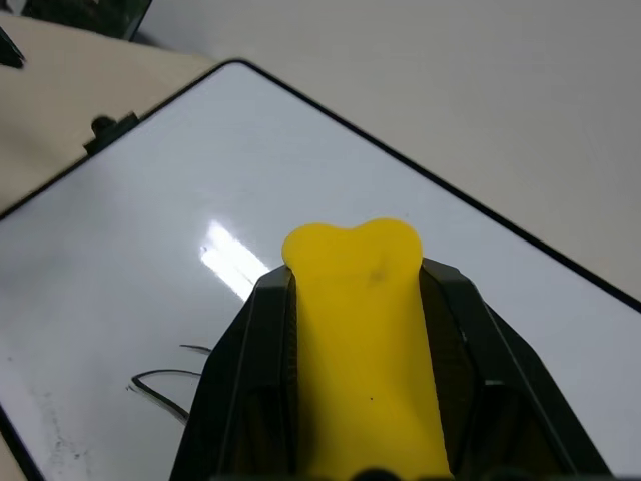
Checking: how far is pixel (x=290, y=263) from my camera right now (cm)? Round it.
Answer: 10 cm.
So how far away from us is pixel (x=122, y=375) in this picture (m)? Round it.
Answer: 0.16 m.
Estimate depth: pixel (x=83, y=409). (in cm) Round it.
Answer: 15 cm.
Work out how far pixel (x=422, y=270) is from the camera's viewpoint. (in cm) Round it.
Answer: 9 cm.
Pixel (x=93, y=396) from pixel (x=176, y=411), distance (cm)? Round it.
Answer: 3 cm.
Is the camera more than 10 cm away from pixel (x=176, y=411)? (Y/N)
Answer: Y.
